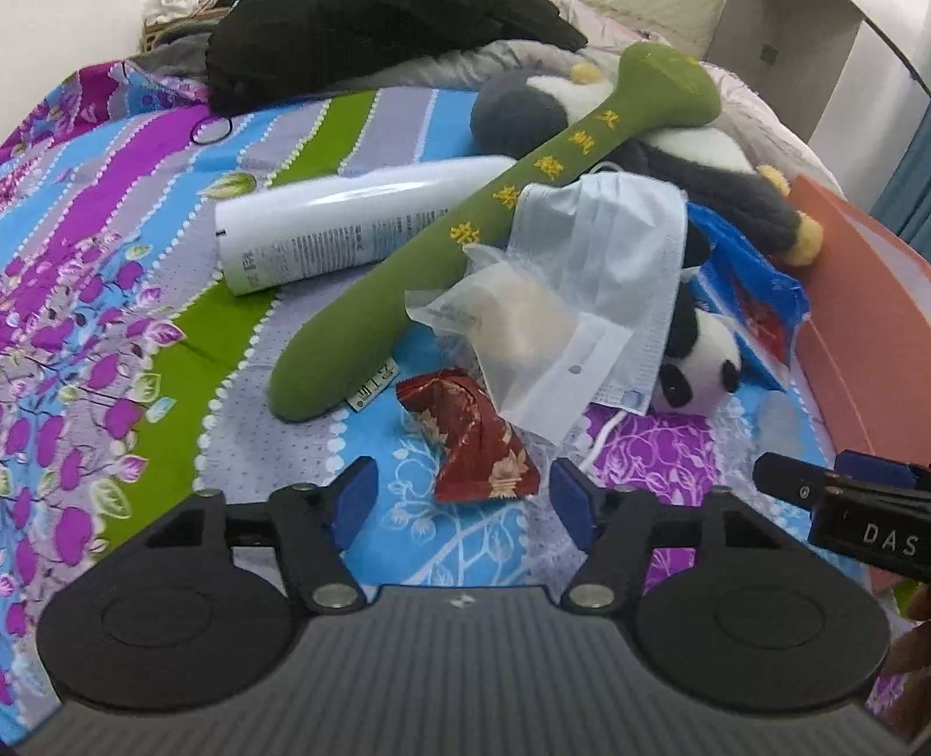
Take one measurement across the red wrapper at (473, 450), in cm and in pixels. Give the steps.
Actual size ≈ 5.8 cm
Edges: (443, 369), (491, 498)
Size in the image = √((491 − 443)² + (498 − 369)²) = 138 px
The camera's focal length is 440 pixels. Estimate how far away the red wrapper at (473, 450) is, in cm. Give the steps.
Distance = focal length × actual size ÷ size in the image = 440 × 5.8 ÷ 138 = 18.5 cm
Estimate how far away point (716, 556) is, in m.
0.062
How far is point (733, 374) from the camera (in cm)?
19.2
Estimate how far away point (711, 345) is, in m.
0.198
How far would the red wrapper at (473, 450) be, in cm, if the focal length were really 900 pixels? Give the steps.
Distance = focal length × actual size ÷ size in the image = 900 × 5.8 ÷ 138 = 37.8 cm
